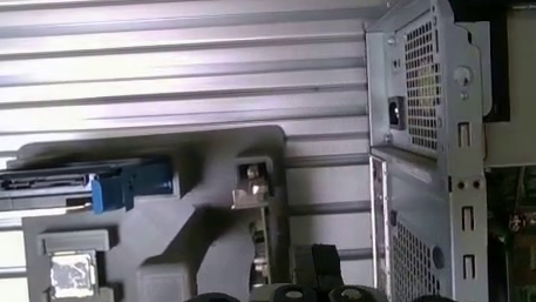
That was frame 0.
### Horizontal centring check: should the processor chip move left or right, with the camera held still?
right

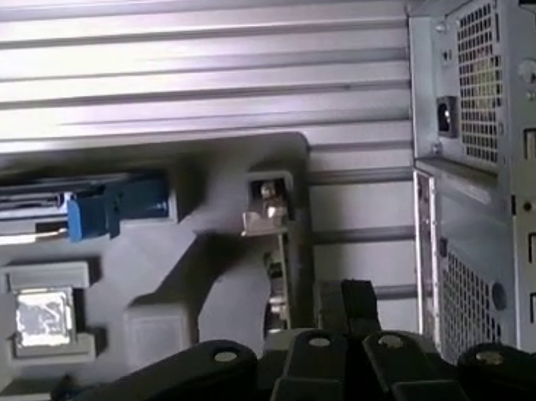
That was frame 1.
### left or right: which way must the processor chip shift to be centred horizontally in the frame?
right

